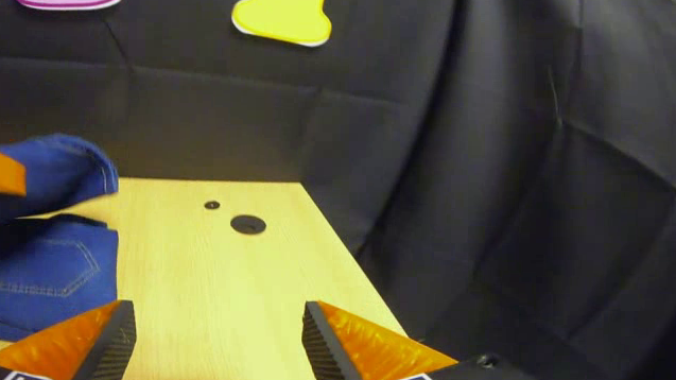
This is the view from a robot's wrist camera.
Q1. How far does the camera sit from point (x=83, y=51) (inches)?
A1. The picture puts point (x=83, y=51) at a depth of 12.4 inches.

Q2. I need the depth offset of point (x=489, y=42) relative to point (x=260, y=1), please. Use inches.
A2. Behind point (x=260, y=1), at a greater camera distance, sits point (x=489, y=42), by 6.7 inches.

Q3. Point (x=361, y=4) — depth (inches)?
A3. The z-distance from the camera to point (x=361, y=4) is 18.6 inches.

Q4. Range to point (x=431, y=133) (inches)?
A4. In this image, the depth of point (x=431, y=133) is roughly 26.7 inches.

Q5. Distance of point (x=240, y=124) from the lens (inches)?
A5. The camera is separated from point (x=240, y=124) by 20.2 inches.

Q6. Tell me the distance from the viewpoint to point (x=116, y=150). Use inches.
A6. The range from the camera to point (x=116, y=150) is 17.7 inches.

